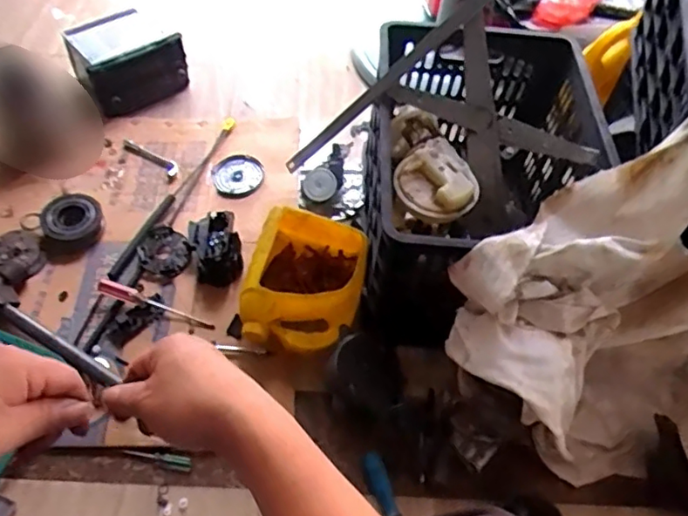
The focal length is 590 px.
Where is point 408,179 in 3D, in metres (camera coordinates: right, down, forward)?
(0.095, -0.115, 0.883)

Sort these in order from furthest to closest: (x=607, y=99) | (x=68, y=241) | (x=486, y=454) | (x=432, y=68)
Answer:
(x=607, y=99) > (x=432, y=68) > (x=68, y=241) > (x=486, y=454)

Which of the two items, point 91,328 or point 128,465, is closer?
point 128,465

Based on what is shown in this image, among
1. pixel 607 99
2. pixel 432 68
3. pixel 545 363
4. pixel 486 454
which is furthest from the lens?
pixel 607 99

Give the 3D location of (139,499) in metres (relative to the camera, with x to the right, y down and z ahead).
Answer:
(-0.276, 0.327, 0.792)

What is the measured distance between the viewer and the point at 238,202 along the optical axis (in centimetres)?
109.5

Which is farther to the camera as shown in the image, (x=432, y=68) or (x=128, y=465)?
(x=432, y=68)

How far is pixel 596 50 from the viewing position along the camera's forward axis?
1303 millimetres

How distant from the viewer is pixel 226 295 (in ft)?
3.186

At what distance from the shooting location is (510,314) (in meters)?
0.787

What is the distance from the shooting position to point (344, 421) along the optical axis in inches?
34.04

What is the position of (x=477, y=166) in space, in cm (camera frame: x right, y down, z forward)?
(20.0, -13.7, 90.4)

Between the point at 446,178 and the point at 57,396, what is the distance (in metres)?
0.628

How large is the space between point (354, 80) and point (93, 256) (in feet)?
2.616

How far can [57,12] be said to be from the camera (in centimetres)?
138.9

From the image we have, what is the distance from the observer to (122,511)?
30.73 inches

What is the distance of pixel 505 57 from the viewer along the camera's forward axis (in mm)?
1149

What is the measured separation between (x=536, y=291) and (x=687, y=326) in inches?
9.95

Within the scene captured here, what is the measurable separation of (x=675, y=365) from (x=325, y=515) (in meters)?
0.818

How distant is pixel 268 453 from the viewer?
342 mm

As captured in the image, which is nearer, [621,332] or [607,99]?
[621,332]

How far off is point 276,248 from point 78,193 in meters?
0.352

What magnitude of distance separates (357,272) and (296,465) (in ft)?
2.053
